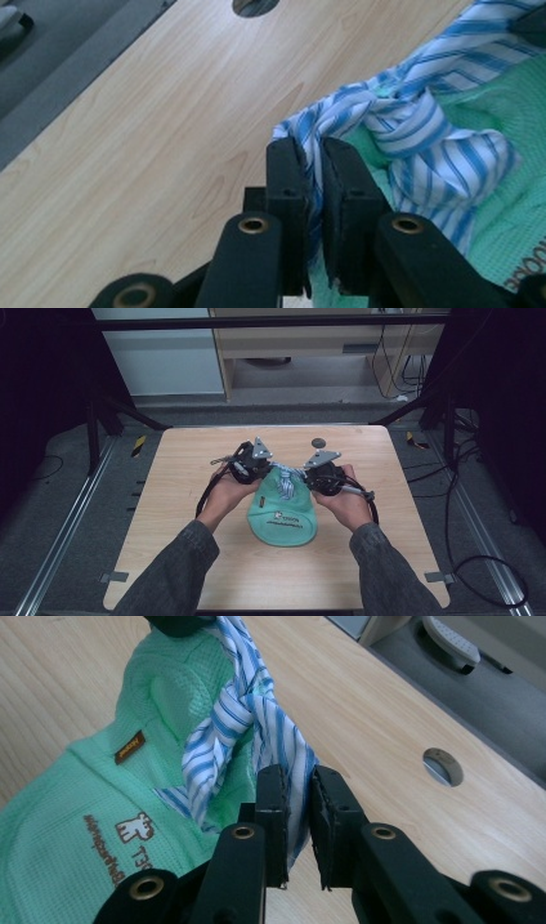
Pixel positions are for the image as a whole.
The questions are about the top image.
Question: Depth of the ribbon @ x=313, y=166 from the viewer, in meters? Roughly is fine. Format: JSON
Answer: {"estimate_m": 0.10}

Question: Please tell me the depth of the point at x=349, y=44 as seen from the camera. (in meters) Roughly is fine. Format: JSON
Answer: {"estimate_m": 0.29}

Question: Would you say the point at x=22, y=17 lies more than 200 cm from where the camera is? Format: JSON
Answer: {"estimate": false}

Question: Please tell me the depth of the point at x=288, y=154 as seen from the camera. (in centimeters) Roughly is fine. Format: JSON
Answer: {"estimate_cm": 9}

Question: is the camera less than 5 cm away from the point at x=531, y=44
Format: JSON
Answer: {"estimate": false}

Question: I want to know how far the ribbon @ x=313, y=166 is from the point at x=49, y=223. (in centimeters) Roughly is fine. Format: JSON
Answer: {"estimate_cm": 27}

